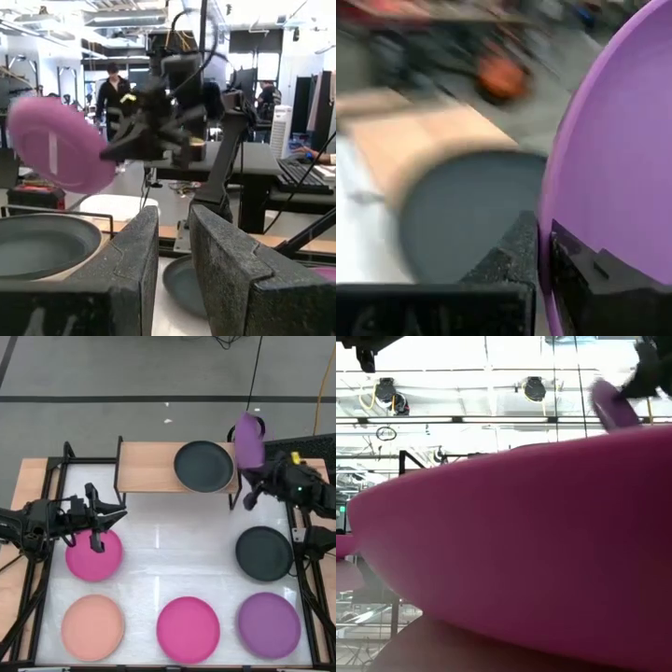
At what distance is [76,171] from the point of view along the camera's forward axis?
1.489 ft

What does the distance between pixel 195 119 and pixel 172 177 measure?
56.5cm

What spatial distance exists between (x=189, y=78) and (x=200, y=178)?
582 mm

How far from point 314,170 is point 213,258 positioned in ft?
4.24

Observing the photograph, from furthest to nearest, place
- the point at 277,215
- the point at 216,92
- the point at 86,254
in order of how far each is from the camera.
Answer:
the point at 277,215 → the point at 216,92 → the point at 86,254

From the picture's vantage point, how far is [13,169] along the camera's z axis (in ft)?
12.00

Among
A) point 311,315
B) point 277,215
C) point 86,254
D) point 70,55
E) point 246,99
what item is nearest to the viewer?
point 311,315

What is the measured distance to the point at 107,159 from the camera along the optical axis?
440 millimetres

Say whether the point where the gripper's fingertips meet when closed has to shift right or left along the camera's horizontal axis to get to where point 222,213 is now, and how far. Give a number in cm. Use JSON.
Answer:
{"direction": "right", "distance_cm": 11.5}

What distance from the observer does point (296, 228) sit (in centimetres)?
98.6

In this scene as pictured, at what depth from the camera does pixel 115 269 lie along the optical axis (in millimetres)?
61

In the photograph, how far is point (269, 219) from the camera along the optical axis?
3.375 feet

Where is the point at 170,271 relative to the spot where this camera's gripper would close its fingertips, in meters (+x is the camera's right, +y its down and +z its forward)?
(0.002, 0.194, 0.511)

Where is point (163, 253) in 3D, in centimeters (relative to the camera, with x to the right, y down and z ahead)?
(-1.1, 20.3, 71.5)

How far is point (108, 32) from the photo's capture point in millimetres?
5292

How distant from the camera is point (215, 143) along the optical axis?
1.22 meters

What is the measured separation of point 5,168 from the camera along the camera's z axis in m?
3.66

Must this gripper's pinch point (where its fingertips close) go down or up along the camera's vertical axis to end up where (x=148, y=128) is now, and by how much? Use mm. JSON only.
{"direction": "up", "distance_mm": 80}

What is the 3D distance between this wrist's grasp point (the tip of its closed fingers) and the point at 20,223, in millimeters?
394

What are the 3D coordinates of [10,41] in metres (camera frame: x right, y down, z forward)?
(-2.683, -2.158, 4.958)

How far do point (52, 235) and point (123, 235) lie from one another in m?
0.40

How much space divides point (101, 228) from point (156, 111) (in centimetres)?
46.5

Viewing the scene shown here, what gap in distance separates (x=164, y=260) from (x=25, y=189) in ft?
7.16

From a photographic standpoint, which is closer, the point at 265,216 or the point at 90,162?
the point at 90,162

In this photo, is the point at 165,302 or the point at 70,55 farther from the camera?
the point at 70,55

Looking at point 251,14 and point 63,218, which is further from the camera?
point 251,14

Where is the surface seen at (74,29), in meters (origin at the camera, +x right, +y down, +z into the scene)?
(-1.618, -2.385, 5.097)
